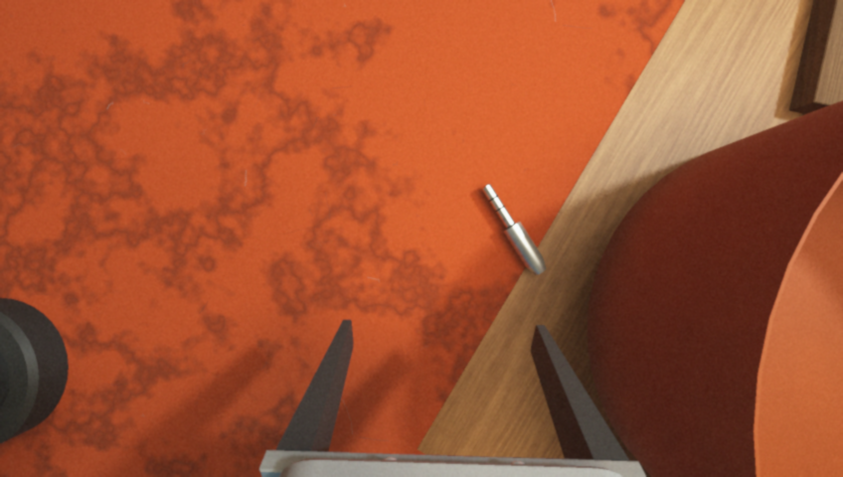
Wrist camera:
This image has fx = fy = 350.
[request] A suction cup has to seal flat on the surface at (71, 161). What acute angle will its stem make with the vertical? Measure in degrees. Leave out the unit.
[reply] 0
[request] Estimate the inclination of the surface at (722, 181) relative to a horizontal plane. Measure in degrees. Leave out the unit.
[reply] 87
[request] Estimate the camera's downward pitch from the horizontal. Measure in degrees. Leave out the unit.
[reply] 89
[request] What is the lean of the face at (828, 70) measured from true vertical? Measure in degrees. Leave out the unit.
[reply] 90
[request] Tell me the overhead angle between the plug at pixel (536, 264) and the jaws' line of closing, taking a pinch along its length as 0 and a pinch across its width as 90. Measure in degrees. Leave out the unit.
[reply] 56
